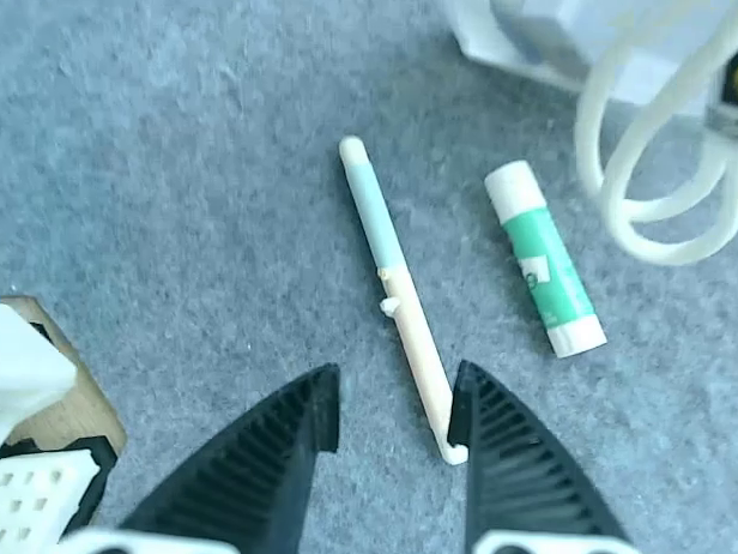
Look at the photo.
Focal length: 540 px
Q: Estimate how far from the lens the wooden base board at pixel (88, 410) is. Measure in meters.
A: 0.222
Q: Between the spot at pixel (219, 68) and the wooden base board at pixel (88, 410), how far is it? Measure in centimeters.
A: 16.0
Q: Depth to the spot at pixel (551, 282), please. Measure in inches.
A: 8.3
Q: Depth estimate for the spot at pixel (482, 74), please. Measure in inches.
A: 10.0
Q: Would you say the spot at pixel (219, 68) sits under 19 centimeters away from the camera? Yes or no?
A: no
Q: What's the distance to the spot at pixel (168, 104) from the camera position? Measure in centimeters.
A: 24.9
